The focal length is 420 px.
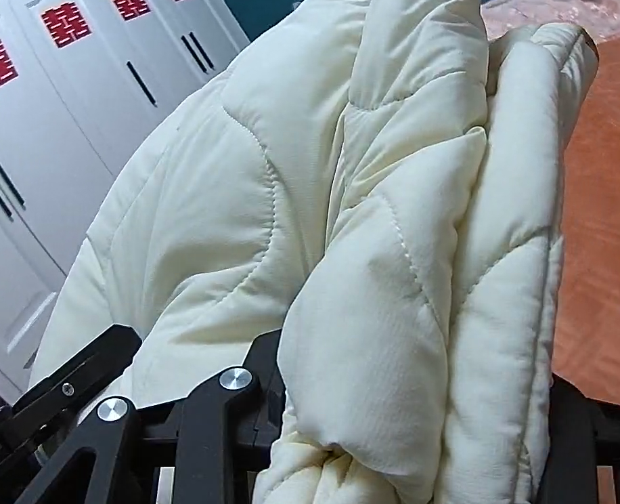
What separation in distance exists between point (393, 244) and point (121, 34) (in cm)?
180.1

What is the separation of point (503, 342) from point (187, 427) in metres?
0.06

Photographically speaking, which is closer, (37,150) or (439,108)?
(439,108)

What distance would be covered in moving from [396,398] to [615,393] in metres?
0.35

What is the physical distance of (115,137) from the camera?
1370 mm

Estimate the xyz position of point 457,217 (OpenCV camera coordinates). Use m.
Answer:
(0.028, -0.006, 0.076)

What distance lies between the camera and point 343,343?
69 millimetres

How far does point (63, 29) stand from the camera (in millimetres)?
1226

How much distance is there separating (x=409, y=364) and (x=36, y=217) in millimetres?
1374

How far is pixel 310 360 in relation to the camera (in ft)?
0.23

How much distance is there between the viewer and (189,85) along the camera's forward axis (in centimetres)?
165.3

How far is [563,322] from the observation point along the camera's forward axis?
379 mm

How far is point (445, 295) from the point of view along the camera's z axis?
0.07 meters

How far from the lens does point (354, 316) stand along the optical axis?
6.9 cm

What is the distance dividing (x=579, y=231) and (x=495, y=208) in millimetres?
490

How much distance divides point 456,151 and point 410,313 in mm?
36

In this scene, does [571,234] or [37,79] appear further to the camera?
[37,79]

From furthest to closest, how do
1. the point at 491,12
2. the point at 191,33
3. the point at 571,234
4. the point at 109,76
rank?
1. the point at 191,33
2. the point at 109,76
3. the point at 491,12
4. the point at 571,234

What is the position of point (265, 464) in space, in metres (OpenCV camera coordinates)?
(-0.010, 0.040, 0.071)

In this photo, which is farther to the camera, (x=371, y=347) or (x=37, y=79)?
(x=37, y=79)

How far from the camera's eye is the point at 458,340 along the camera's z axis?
71 millimetres

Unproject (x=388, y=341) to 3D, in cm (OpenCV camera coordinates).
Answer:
(1.2, 1.5, 6.6)

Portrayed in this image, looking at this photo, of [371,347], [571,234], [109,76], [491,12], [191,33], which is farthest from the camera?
[191,33]
